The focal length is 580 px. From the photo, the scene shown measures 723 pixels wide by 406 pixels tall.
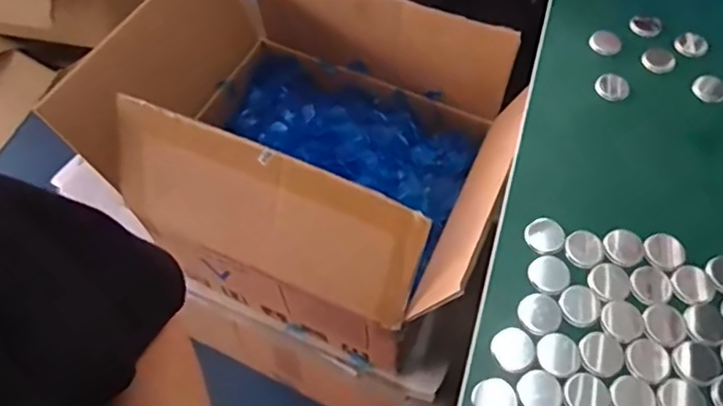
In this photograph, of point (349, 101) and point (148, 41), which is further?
point (349, 101)

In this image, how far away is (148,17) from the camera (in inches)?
27.60

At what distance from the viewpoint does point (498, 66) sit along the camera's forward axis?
692 millimetres

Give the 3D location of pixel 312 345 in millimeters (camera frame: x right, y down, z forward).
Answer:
(-68, 199, 841)

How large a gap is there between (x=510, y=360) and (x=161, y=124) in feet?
1.40

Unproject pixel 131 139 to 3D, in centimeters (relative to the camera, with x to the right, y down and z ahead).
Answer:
(-25.1, -7.0, 65.5)

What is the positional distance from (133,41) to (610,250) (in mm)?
573

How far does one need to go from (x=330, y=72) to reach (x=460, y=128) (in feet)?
0.70

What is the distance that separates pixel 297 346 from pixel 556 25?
1.865 feet

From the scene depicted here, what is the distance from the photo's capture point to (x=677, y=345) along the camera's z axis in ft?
1.34

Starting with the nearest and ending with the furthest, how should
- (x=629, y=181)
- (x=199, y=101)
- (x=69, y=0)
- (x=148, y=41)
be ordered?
(x=629, y=181) → (x=148, y=41) → (x=199, y=101) → (x=69, y=0)

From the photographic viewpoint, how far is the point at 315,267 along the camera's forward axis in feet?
2.13

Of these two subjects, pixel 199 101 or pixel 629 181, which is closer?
pixel 629 181

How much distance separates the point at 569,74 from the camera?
543 mm

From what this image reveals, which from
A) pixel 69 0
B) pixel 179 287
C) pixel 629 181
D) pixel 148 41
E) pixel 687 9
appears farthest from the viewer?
pixel 69 0

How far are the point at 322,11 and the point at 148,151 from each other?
0.29 m

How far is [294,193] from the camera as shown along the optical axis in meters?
0.61

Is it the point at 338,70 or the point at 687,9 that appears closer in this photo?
the point at 687,9

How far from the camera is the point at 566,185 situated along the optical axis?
49.0 cm

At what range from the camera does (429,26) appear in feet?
2.25

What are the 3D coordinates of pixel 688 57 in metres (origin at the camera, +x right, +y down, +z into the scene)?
(0.327, -0.146, 0.559)

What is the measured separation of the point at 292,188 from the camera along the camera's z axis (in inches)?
23.93

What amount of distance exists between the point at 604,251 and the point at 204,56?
22.56 inches
